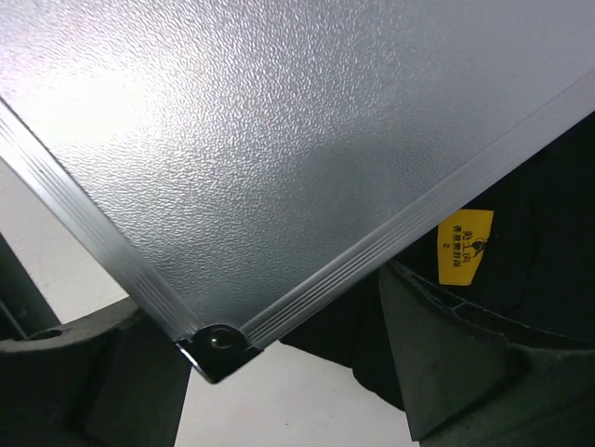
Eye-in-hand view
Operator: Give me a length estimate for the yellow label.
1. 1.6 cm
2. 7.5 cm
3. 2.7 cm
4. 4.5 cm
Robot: 4
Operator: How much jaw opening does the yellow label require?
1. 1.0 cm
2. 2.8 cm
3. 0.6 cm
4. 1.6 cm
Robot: 2
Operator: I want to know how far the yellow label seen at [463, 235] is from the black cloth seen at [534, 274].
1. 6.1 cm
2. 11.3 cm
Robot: 1
